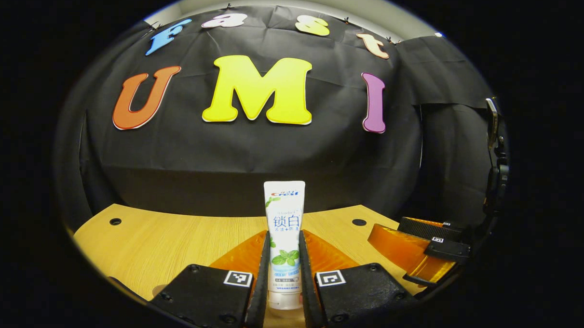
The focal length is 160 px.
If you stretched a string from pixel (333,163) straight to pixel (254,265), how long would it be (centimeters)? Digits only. 49.0
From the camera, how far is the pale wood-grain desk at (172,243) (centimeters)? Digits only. 23.7
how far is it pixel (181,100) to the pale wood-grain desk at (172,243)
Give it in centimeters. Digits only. 45.9
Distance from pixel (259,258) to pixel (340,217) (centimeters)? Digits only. 48.1
